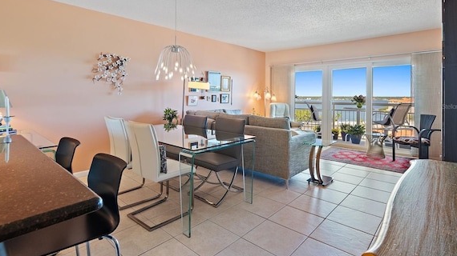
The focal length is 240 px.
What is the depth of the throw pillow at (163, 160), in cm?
242.8
